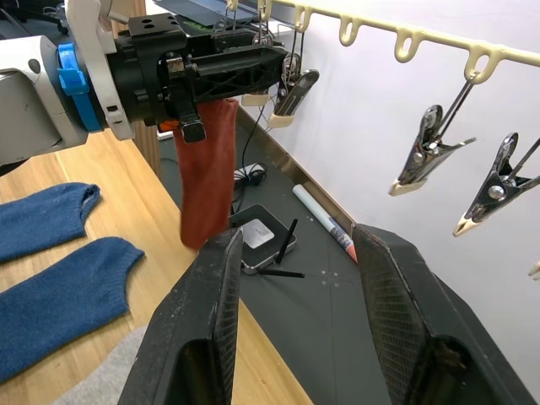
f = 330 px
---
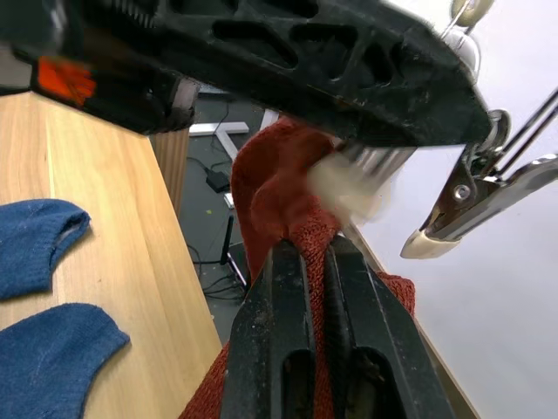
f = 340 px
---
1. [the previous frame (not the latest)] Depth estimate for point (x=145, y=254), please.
14.1 in
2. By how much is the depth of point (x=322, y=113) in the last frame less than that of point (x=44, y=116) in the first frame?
4.4 in
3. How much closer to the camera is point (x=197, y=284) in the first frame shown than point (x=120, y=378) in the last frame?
6.1 in
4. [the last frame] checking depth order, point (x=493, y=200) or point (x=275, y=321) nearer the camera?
point (x=275, y=321)
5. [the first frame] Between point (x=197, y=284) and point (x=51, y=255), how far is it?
13.6 in
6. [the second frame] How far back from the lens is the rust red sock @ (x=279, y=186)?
4.0 in
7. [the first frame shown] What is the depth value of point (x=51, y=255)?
13.4 in
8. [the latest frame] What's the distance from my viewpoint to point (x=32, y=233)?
10.7 in
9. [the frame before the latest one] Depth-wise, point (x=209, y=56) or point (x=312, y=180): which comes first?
point (x=209, y=56)
